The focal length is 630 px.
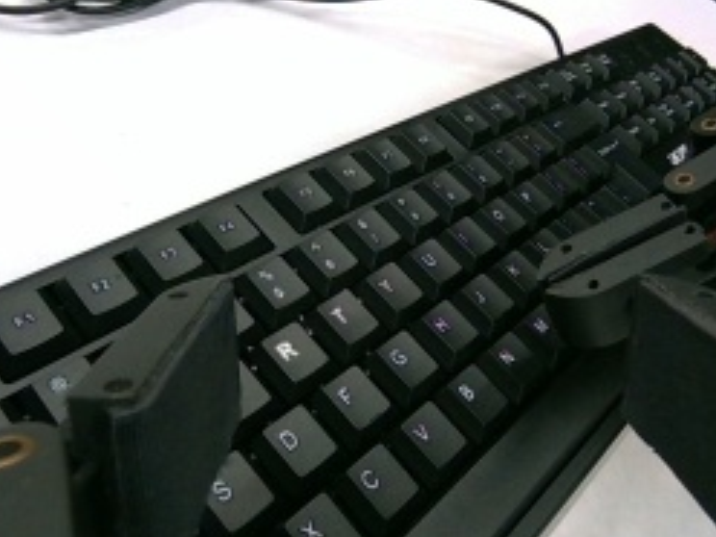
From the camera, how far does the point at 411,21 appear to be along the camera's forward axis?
0.328 metres

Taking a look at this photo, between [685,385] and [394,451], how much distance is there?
0.290 feet

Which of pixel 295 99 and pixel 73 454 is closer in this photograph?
pixel 73 454

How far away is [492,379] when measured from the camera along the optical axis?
17.7cm

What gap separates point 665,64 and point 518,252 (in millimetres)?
202

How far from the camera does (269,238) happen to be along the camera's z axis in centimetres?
18.5

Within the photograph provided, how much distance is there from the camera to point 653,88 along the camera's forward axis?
310mm

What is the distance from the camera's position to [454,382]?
0.168 m

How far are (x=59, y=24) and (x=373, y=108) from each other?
12.9cm

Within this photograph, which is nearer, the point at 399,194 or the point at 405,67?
the point at 399,194

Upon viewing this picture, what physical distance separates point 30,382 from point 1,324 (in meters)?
0.016

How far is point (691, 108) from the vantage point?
31.3 centimetres

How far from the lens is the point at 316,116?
257mm

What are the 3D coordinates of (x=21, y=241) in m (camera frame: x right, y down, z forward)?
(-0.097, -0.008, 0.184)

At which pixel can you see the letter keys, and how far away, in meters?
[345,319], 0.171 meters

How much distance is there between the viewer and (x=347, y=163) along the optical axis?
20.9cm

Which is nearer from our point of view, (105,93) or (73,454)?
(73,454)

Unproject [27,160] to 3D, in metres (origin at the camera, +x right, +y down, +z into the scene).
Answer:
(-0.105, -0.034, 0.203)
